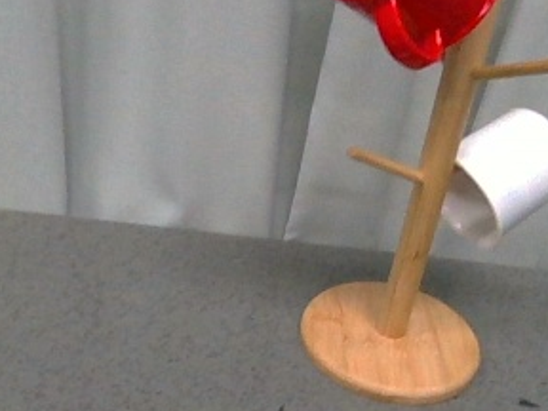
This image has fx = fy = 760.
Operator: What's the depth to the wooden mug tree at x=406, y=297?
Robot: ~0.544 meters
Operator: How much distance separates the camera from pixel x=345, y=82?
Robot: ~0.606 meters
Operator: Check whether the distance from the camera to pixel x=297, y=75 exceeds 0.41 meters. Answer yes or no.
Robot: yes
Operator: Identify whichever of pixel x=360, y=118 and pixel x=273, y=370 lies farther from the camera.
Robot: pixel x=360, y=118
Operator: How much distance separates the camera from pixel x=324, y=404?
Robot: ~0.505 meters
Operator: How much distance lies between the wooden mug tree at x=406, y=297 and pixel x=318, y=345, point to point?
Robot: ~0.070 meters
